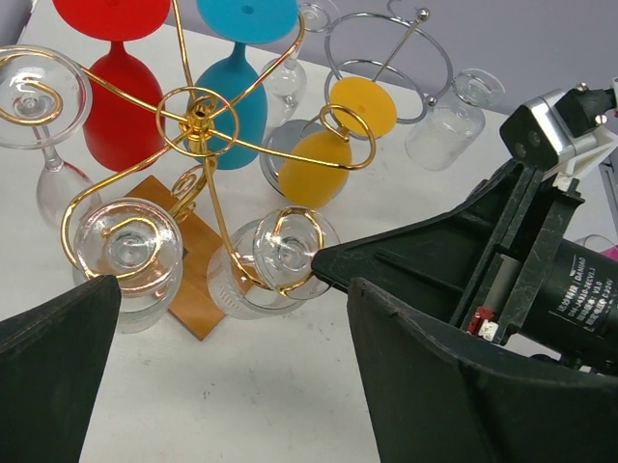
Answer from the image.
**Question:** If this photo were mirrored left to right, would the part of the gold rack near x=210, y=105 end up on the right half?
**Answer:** Yes.

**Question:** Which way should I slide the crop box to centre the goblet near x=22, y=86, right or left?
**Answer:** Left.

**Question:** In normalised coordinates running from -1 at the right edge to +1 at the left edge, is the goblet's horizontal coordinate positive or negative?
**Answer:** Positive.

